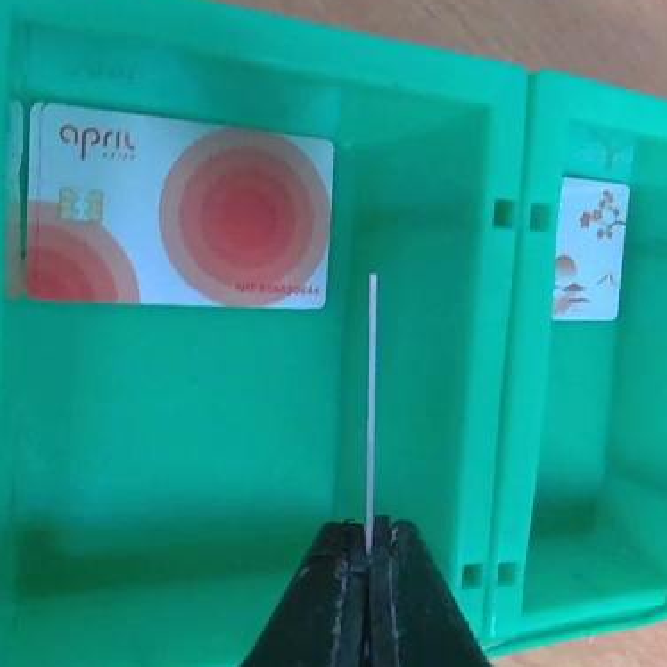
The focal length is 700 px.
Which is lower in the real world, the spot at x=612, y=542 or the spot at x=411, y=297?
The spot at x=612, y=542
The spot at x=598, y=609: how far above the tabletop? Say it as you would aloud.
Five centimetres
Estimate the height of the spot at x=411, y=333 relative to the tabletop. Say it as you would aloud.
Five centimetres
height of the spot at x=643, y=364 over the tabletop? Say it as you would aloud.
Two centimetres
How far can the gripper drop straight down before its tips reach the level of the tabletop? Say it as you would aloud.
Thirteen centimetres
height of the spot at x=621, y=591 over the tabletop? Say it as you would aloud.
Four centimetres
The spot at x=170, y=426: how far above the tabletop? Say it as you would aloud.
Zero centimetres
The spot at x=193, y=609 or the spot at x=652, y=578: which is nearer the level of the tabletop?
The spot at x=193, y=609
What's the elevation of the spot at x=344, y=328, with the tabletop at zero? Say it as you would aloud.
Zero centimetres
